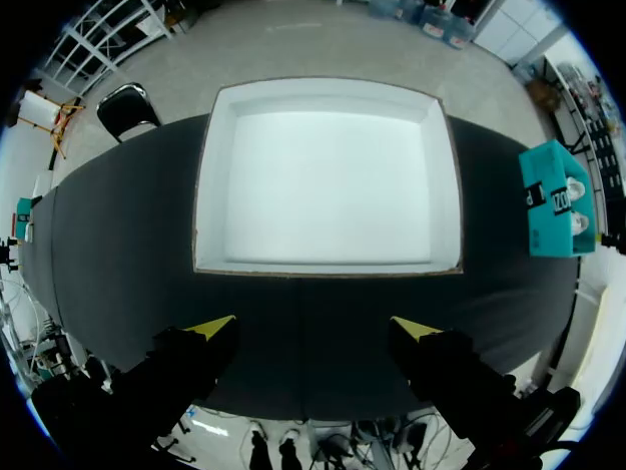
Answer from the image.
A straight line from the spot at x=380, y=327 to the open white rectangular cardboard box at x=206, y=195 would be thirty-six centimetres long.
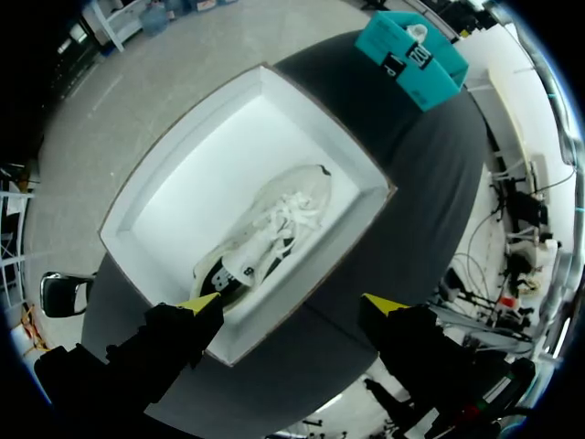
A straight line from the spot at x=391, y=275 to the spot at x=228, y=241 would be thirty-five centimetres long.
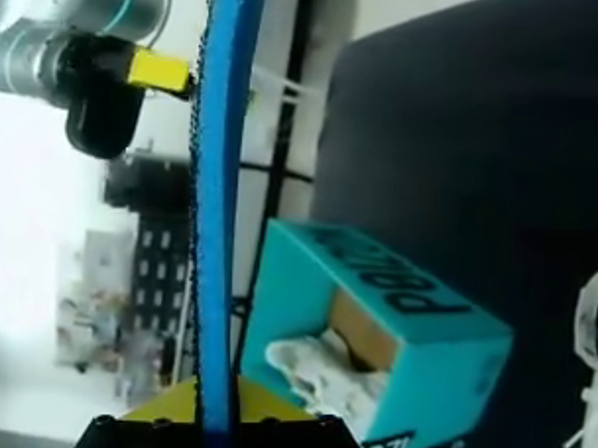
A straight line from the teal shoebox at x=418, y=321 to the spot at x=144, y=399 would be three hundred forty-two centimetres long.
